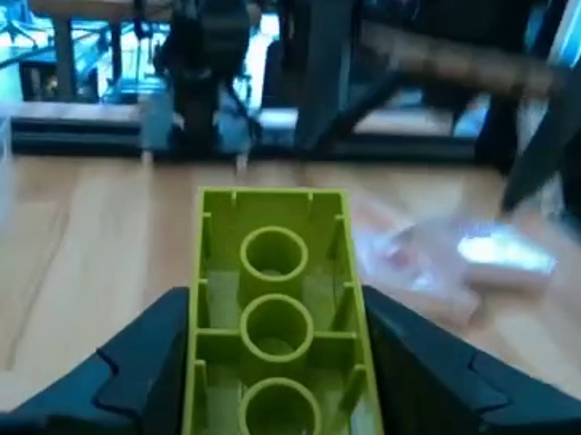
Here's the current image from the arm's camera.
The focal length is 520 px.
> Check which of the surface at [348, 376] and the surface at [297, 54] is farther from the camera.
the surface at [297, 54]
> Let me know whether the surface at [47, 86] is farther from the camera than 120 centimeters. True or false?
true
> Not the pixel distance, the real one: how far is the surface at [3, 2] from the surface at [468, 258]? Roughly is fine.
approx. 448 centimeters
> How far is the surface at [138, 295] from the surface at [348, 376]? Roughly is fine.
approx. 30 centimeters
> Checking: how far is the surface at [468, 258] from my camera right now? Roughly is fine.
approx. 41 centimeters
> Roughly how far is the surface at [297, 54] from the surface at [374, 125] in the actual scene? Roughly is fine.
approx. 45 centimeters
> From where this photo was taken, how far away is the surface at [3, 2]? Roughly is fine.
approx. 380 centimeters
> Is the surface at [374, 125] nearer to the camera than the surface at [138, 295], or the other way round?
the surface at [138, 295]
